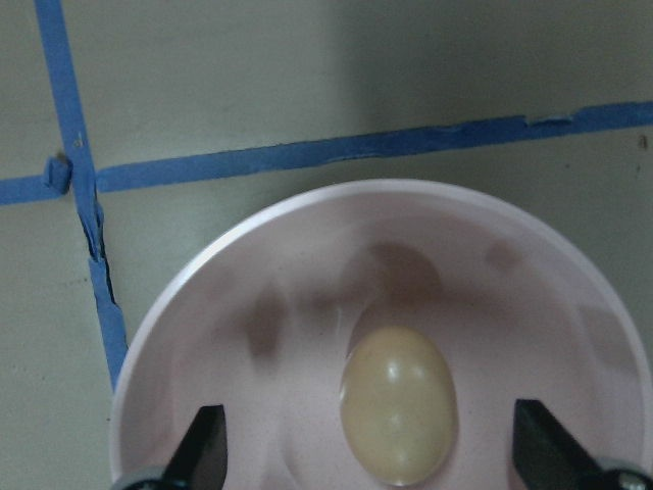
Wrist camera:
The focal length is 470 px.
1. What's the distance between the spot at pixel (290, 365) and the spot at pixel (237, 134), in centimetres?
9.4
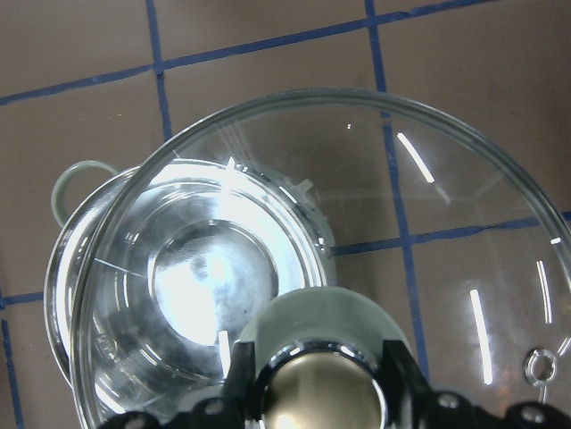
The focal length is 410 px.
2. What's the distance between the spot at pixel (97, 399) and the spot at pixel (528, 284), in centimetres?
40.7
